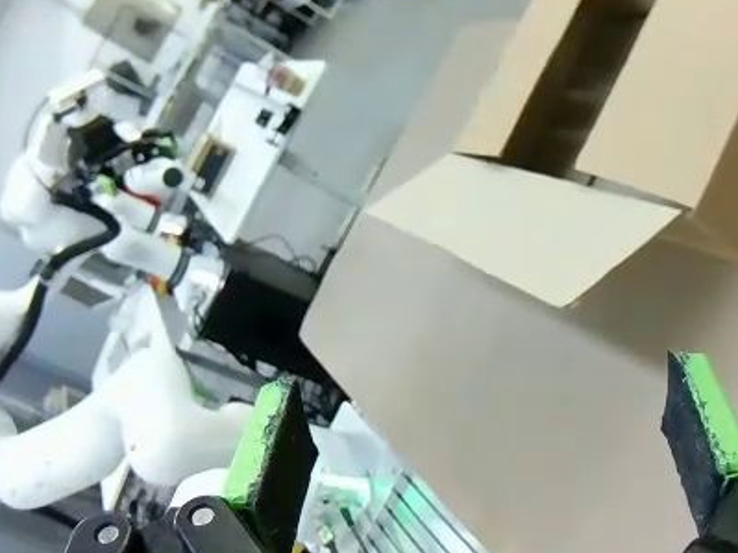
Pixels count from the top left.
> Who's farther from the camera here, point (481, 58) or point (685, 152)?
point (481, 58)
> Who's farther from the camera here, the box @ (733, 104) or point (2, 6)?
point (2, 6)
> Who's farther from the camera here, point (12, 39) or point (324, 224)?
point (12, 39)
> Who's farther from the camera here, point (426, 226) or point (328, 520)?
point (328, 520)
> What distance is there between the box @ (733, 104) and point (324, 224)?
300.4 cm
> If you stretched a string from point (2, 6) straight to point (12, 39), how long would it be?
32.8 cm
